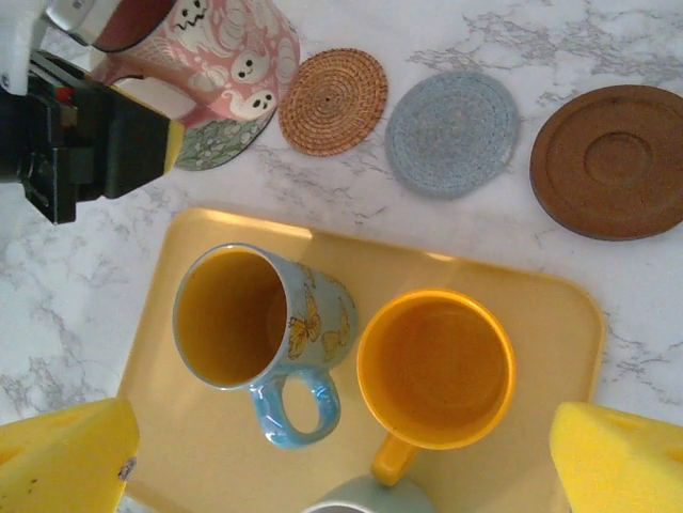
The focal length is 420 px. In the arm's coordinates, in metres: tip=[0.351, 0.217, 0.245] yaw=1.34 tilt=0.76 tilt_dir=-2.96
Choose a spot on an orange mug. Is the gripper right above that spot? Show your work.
Orange mug: at (438, 368)
Spot straight below the gripper: (457, 385)
Gap right in the image ≈ -0.013 m
Gap up in the image ≈ 0.012 m
Image right, in the arm's axes = (cos(yaw), sin(yaw)) = (cos(1.34), sin(1.34)) = (0.229, 0.973)
Image up, in the arm's axes = (-sin(yaw), cos(yaw)) = (-0.973, 0.229)
Move = gap right * image right + gap up * image up = -0.013 * (0.229, 0.973) + 0.012 * (-0.973, 0.229) = (-0.015, -0.010) m
Target = tip + move = (0.351, 0.217) + (-0.015, -0.010) = (0.336, 0.207) m
Distance to move = sqrt((-0.015)^2 + (-0.010)^2) = 0.018 m
Lined up (within 0.02 m)? 0.018 < 0.02, so yes
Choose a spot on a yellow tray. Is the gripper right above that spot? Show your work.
Yellow tray: at (207, 460)
Spot straight below the gripper: (457, 385)
Gap right in the image ≈ -0.215 m
Gap up in the image ≈ -0.065 m
Image right, in the arm's axes = (cos(yaw), sin(yaw)) = (cos(1.34), sin(1.34)) = (0.229, 0.973)
Image up, in the arm's axes = (-sin(yaw), cos(yaw)) = (-0.973, 0.229)
Move = gap right * image right + gap up * image up = -0.215 * (0.229, 0.973) + (-0.065) * (-0.973, 0.229) = (0.014, -0.224) m
Target = tip + move = (0.351, 0.217) + (0.014, -0.224) = (0.365, -0.007) m
Distance to move = sqrt(0.014^2 + (-0.224)^2) = 0.224 m
Lined up (within 0.02 m)? 0.224 >= 0.02, so no
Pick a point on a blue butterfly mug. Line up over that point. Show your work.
Blue butterfly mug: at (261, 320)
Spot straight below the gripper: (457, 385)
Gap right in the image ≈ -0.154 m
Gap up in the image ≈ 0.051 m
Image right, in the arm's axes = (cos(yaw), sin(yaw)) = (cos(1.34), sin(1.34)) = (0.229, 0.973)
Image up, in the arm's axes = (-sin(yaw), cos(yaw)) = (-0.973, 0.229)
Move = gap right * image right + gap up * image up = -0.154 * (0.229, 0.973) + 0.051 * (-0.973, 0.229) = (-0.085, -0.138) m
Target = tip + move = (0.351, 0.217) + (-0.085, -0.138) = (0.266, 0.079) m
Distance to move = sqrt((-0.085)^2 + (-0.138)^2) = 0.162 m
Lined up before the move (within 0.02 m)? 0.162 >= 0.02, so no
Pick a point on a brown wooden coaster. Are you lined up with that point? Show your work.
Brown wooden coaster: at (333, 104)
Spot straight below the gripper: (457, 385)
Gap right in the image ≈ -0.094 m
Gap up in the image ≈ 0.245 m
Image right, in the arm's axes = (cos(yaw), sin(yaw)) = (cos(1.34), sin(1.34)) = (0.229, 0.973)
Image up, in the arm's axes = (-sin(yaw), cos(yaw)) = (-0.973, 0.229)
Move = gap right * image right + gap up * image up = -0.094 * (0.229, 0.973) + 0.245 * (-0.973, 0.229) = (-0.260, -0.035) m
Target = tip + move = (0.351, 0.217) + (-0.260, -0.035) = (0.091, 0.182) m
Distance to move = sqrt((-0.260)^2 + (-0.035)^2) = 0.262 m
Lined up (within 0.02 m)? 0.262 >= 0.02, so no
